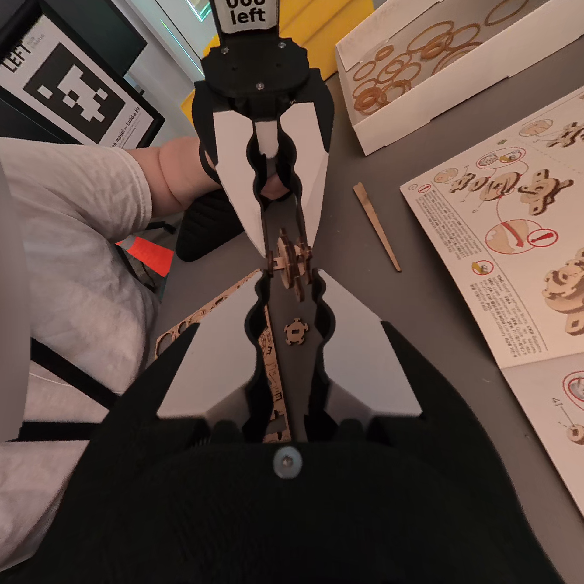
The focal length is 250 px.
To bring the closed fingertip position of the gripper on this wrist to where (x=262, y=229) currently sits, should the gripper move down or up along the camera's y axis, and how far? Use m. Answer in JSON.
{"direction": "up", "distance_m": 0.024}

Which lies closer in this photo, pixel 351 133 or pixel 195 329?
pixel 195 329

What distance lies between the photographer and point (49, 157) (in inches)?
11.22

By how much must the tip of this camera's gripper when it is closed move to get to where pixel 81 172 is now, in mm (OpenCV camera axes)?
(-259, -135, 150)

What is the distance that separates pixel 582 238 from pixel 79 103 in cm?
96.1

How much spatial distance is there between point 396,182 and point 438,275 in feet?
0.311

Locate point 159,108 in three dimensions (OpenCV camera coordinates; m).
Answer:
(-1.095, -1.517, 2.025)

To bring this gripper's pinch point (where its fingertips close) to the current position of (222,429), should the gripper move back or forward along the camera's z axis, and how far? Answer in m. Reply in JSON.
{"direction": "back", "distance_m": 0.094}

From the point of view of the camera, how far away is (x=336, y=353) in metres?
0.080

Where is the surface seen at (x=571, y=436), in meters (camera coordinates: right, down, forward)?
(0.113, 0.059, 0.099)

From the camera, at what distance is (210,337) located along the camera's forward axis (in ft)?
0.284

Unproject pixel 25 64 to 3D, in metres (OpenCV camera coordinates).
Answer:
(-0.597, -0.510, 0.548)

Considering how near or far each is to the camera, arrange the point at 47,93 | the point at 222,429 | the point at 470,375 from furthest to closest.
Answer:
the point at 47,93
the point at 470,375
the point at 222,429

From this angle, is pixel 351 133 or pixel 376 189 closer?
pixel 376 189

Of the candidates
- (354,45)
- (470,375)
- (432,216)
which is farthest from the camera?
(354,45)

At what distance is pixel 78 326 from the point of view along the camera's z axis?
0.270 meters

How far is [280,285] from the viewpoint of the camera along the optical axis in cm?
23.5

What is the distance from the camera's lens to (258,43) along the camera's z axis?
173mm

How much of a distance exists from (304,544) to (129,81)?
2.739 meters

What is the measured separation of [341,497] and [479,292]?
12.4 cm

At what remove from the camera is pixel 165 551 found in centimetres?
4.0

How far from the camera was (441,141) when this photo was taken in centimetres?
19.7

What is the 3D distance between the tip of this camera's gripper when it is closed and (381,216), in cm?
10.1

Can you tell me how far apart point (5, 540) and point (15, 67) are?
85.9 cm

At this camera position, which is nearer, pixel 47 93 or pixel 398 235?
pixel 398 235

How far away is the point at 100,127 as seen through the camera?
0.664 m

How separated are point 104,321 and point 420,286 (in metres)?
0.337
